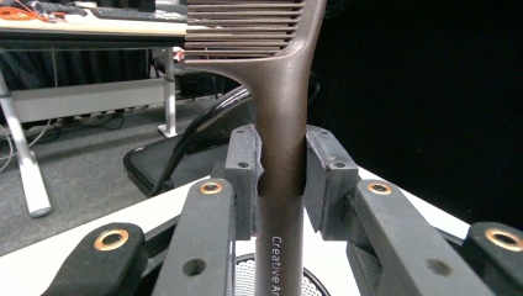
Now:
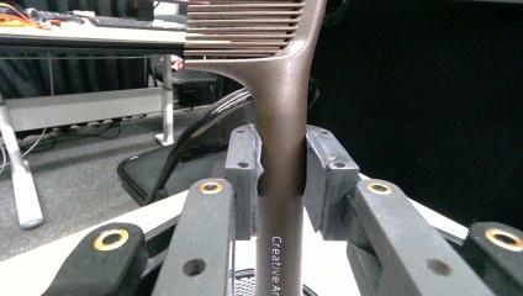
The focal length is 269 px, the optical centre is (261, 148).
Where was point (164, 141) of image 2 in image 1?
[167, 132]
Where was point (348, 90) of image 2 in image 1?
[349, 82]
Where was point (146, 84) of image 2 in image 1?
[148, 75]
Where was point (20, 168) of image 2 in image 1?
[27, 158]
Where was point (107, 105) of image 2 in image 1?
[110, 96]
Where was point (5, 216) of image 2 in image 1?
[14, 205]
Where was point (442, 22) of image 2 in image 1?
[443, 15]
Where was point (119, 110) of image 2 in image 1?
[121, 101]
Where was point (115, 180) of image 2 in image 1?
[120, 171]
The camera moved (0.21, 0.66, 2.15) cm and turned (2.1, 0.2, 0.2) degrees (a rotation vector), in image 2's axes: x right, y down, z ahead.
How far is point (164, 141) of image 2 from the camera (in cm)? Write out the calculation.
Match in image 1: (167, 132)
Lens distortion: small
Without the rotation = (167, 132) rotated by (-2.1, -0.2, -0.2) degrees = (166, 142)
Shift in x = 166 - 164 = 2 px, too small to triangulate
Depth: about 171.7 cm
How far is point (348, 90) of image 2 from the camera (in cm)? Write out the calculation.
Match in image 1: (349, 82)
Lens distortion: small
Without the rotation = (349, 82) rotated by (-2.1, -0.2, -0.2) degrees = (347, 92)
Shift in y = 92 - 90 = 2 px, too small to triangulate
Depth: about 118.5 cm
